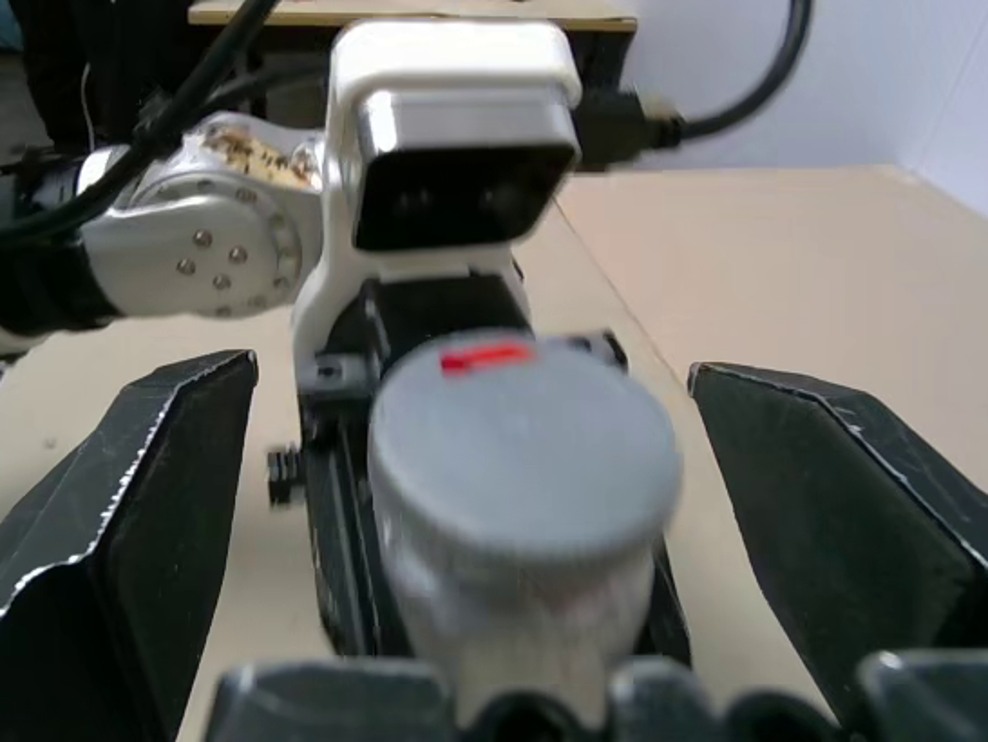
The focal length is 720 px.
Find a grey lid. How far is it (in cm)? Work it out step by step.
Pixel: (541, 460)
Edges: (370, 447), (675, 447)
Apparent size = 675 - 370 = 305 px
Real size ≈ 4.4 cm
Depth = focal length * real size / apparent size = 720 * 4.4 / 305 = 10.4 cm
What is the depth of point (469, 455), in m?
0.099
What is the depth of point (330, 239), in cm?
16.4
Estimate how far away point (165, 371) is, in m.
0.085
